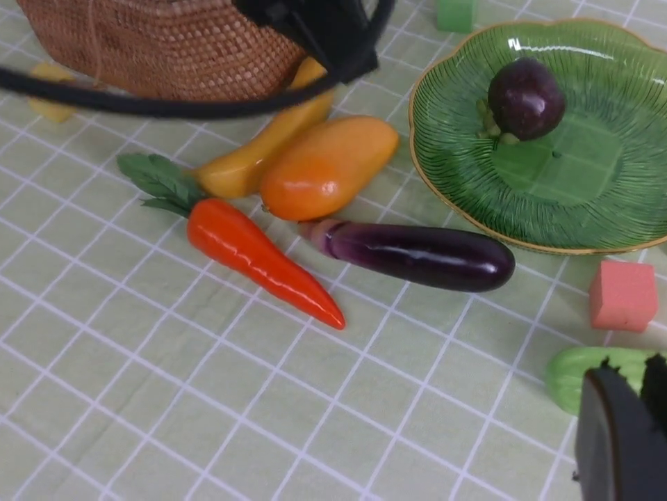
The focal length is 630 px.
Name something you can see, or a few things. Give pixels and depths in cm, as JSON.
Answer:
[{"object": "plate", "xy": [654, 181], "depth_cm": 49.6}, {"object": "mangosteen", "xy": [526, 97], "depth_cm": 47.5}]

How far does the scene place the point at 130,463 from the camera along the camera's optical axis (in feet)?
1.379

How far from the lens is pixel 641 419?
0.087 metres

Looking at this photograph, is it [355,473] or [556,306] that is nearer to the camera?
[355,473]

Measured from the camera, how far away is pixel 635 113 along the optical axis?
53.2cm

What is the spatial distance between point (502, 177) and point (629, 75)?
150 mm

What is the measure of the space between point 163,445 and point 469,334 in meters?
0.219

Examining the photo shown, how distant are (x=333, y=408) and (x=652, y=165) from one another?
0.327 meters

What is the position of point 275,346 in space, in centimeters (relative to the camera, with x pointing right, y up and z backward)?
(-4.1, -6.9, -45.5)

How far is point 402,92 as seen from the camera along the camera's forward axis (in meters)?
0.586

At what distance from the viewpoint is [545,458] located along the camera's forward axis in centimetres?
38.8

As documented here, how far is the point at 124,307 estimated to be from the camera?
48.9 centimetres

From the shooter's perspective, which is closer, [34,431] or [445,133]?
[34,431]

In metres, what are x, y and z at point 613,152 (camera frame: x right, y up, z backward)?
(0.235, 0.083, -0.518)

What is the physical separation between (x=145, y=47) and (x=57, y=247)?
0.577ft

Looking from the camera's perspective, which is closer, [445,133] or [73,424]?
[73,424]

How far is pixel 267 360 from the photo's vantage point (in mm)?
449

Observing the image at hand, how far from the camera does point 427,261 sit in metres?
0.438
